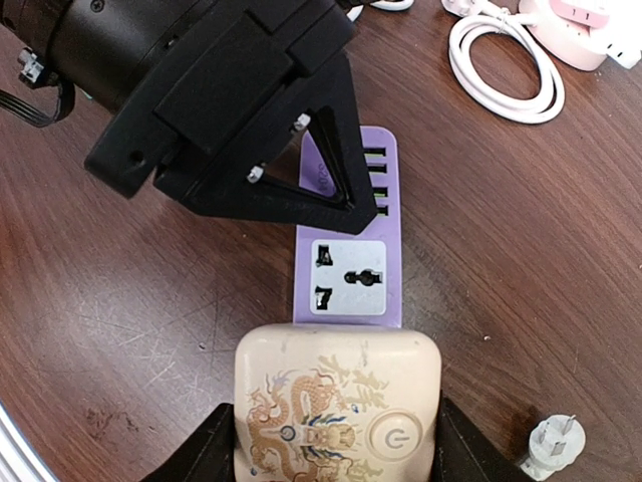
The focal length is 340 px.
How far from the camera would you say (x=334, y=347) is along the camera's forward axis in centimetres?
8.3

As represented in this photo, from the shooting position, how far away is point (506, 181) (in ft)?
0.656

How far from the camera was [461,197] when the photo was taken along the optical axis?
196 millimetres

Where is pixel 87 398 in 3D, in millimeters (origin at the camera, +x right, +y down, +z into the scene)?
(-152, 101, 164)

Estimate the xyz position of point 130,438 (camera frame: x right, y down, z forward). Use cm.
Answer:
(-11.9, 12.2, 16.0)

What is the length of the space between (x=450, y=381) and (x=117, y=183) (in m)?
0.185

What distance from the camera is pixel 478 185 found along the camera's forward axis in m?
0.199

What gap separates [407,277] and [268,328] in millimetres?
115

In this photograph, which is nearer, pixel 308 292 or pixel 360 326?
pixel 360 326

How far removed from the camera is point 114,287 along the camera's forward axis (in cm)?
17.9

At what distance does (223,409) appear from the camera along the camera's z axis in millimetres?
82

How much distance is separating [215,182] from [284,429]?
0.229 ft

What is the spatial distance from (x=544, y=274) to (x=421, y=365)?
0.516 feet

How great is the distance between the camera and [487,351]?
17.7 cm

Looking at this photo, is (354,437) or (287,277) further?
(287,277)

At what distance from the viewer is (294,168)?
19.5cm

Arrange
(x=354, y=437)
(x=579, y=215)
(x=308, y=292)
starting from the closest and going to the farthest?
1. (x=354, y=437)
2. (x=308, y=292)
3. (x=579, y=215)
